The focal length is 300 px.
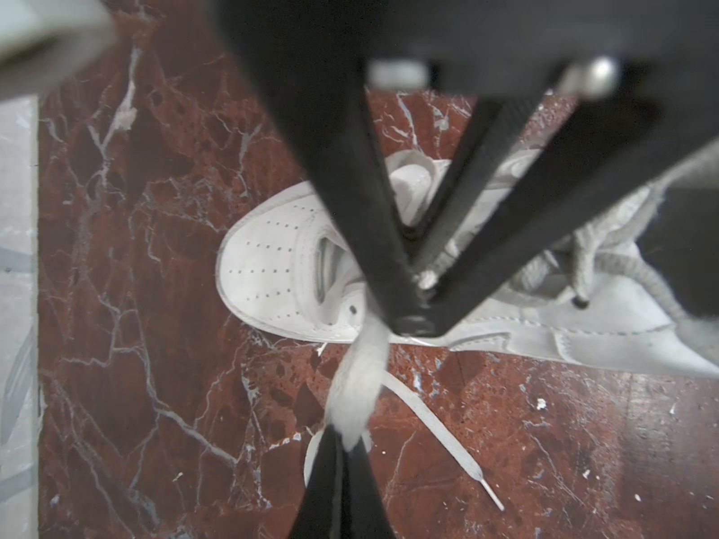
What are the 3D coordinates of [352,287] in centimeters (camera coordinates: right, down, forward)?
(-0.3, 0.7, 12.7)

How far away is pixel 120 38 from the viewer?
0.24 m

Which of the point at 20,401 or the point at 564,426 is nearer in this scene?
the point at 564,426

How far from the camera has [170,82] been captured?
9.20 inches

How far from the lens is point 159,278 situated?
0.24 m

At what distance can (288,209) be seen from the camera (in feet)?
0.53

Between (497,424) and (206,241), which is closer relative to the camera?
(497,424)

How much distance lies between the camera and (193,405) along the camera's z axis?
9.17 inches

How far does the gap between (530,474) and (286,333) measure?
0.17m

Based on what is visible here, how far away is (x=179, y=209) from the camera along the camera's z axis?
0.23 meters

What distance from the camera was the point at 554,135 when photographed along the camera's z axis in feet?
0.17

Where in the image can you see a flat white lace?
(357, 382)

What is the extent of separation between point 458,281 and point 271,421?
0.659 ft

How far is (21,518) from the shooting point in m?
0.29

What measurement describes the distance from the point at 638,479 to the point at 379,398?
147mm

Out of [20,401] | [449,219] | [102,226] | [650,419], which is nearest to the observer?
[449,219]

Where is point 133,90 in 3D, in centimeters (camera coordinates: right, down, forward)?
(-18.9, -13.9, 24.1)

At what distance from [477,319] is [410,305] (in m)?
0.04
